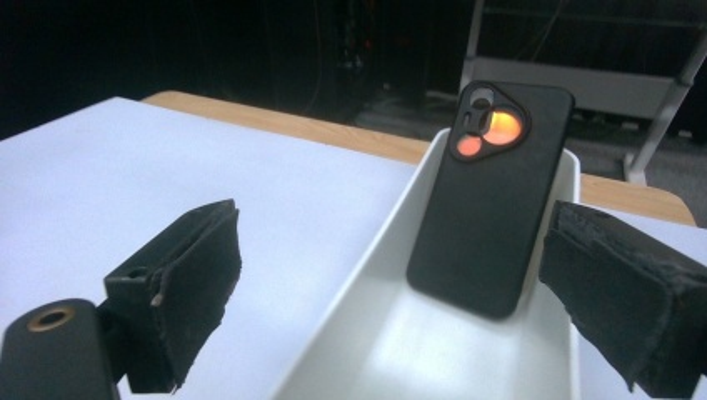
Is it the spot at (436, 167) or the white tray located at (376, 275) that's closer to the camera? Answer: The white tray located at (376, 275)
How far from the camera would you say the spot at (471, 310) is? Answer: 9.9 inches
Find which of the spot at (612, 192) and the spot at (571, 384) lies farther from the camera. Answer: The spot at (612, 192)
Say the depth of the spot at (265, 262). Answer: 11.8 inches
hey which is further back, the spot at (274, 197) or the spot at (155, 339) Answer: The spot at (274, 197)
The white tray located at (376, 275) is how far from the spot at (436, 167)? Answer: 4.4 inches
